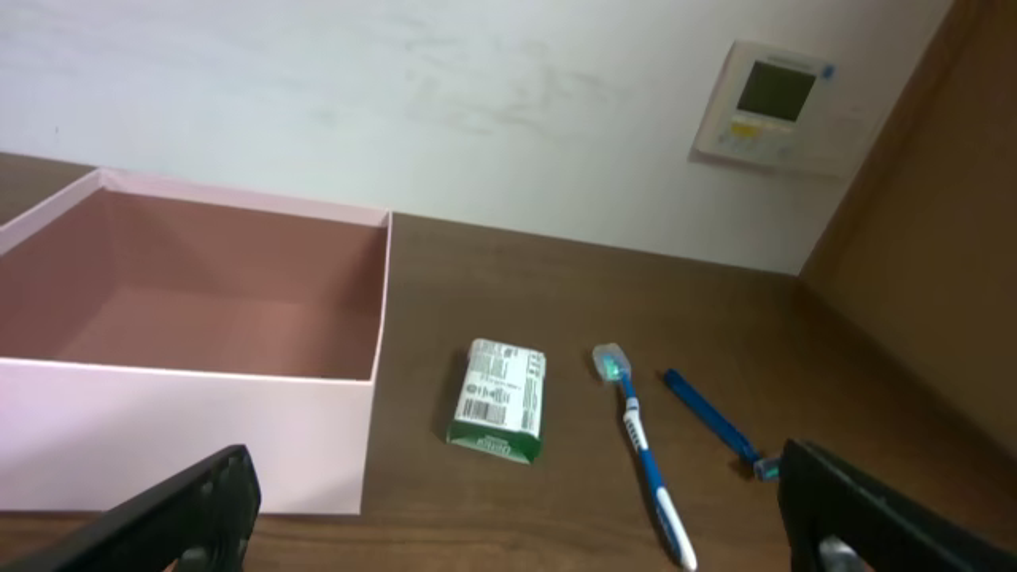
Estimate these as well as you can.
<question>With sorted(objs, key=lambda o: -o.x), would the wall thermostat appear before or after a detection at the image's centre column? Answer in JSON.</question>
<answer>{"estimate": "before"}</answer>
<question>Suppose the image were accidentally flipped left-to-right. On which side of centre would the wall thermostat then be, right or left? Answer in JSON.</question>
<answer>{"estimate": "left"}</answer>
